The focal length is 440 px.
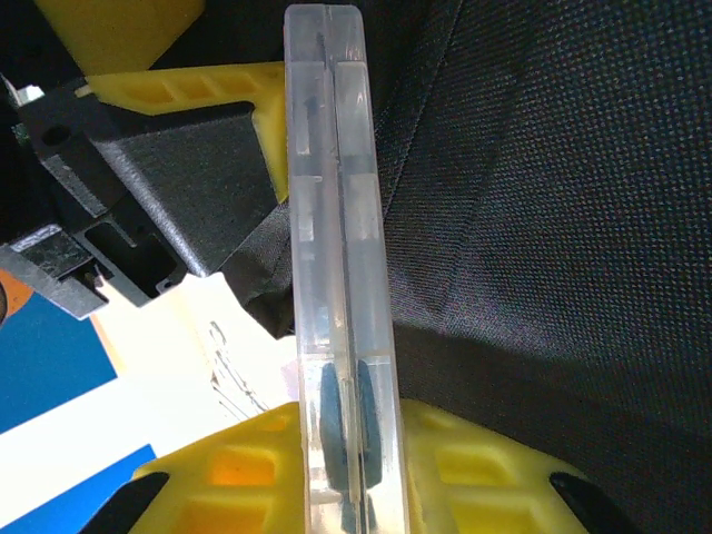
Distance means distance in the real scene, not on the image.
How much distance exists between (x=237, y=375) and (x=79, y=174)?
21.09 inches

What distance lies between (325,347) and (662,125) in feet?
0.205

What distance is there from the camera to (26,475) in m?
0.603

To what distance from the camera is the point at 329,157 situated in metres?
0.084

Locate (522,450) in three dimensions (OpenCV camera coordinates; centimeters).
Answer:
(2.7, 3.0, 7.0)

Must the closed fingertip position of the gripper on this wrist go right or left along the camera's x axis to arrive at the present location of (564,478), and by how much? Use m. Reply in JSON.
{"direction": "right", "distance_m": 0.029}

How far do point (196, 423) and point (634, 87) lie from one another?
806 mm

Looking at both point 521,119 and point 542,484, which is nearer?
point 542,484

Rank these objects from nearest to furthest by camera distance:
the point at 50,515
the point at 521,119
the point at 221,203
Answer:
the point at 521,119
the point at 221,203
the point at 50,515

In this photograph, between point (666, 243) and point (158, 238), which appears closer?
point (666, 243)

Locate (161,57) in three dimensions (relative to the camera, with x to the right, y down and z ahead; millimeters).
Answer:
(-78, -85, 176)

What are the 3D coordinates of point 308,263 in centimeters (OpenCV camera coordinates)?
(-0.8, -0.1, 7.8)

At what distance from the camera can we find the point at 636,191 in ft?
0.235

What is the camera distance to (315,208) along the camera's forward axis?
0.081 meters

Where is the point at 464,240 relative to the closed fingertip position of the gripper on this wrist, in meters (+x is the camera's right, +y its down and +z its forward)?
(0.026, -0.040, 0.012)

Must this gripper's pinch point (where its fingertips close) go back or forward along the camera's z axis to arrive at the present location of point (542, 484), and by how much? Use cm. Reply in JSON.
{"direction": "back", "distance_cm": 3.4}

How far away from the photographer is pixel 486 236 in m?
0.100

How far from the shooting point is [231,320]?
0.509 m

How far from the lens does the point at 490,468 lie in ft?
0.233

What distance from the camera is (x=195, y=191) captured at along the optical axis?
11.4 centimetres

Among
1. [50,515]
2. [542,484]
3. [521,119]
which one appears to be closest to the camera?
[542,484]

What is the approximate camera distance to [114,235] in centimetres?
12.2

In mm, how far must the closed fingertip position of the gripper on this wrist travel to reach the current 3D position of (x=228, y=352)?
528

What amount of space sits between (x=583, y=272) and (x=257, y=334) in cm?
39.8

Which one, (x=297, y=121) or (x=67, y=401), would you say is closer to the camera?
(x=297, y=121)

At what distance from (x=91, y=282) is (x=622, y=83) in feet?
0.466

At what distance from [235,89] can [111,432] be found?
715 mm
